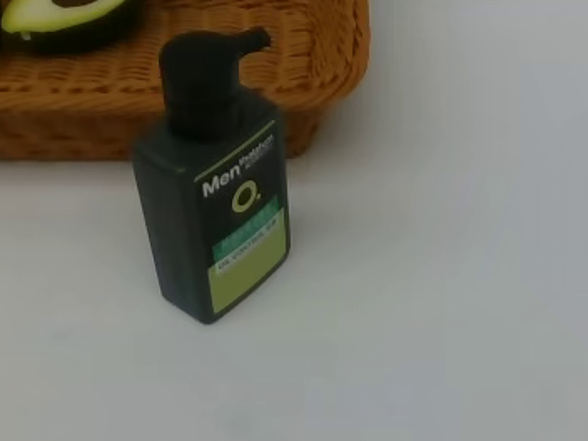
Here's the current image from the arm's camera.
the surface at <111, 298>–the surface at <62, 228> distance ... 60 millimetres
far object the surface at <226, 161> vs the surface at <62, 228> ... The surface at <62, 228>
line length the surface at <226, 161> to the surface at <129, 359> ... 118 millimetres
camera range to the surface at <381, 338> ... 483 millimetres
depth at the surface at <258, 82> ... 617 millimetres
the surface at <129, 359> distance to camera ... 484 millimetres
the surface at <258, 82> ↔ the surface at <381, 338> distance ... 205 millimetres
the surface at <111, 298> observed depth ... 512 millimetres
